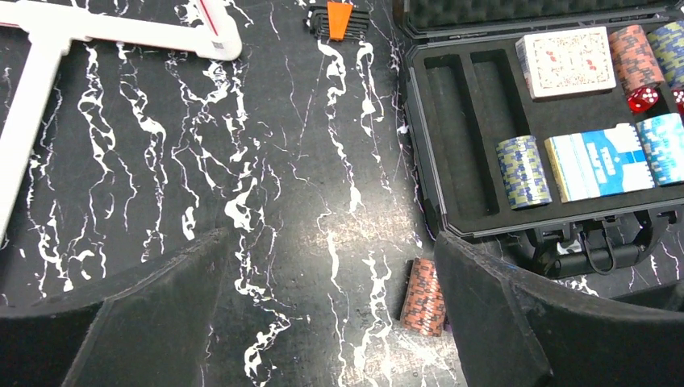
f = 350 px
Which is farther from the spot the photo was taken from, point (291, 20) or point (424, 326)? point (291, 20)
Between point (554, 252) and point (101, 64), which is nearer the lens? point (554, 252)
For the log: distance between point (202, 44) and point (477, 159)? ~0.321 metres
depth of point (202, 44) ~0.382 metres
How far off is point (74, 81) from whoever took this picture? ~0.394 metres
